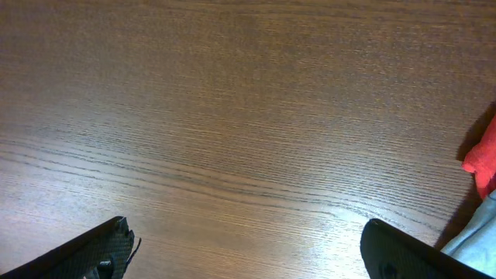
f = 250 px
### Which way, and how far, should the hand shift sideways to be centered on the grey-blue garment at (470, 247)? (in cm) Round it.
19 centimetres right

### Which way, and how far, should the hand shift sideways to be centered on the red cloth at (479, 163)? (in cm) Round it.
18 centimetres right

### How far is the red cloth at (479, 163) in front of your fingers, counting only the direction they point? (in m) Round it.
0.10 metres

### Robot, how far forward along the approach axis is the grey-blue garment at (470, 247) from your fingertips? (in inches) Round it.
3 inches

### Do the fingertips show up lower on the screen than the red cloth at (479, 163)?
yes

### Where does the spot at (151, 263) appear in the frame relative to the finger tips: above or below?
below

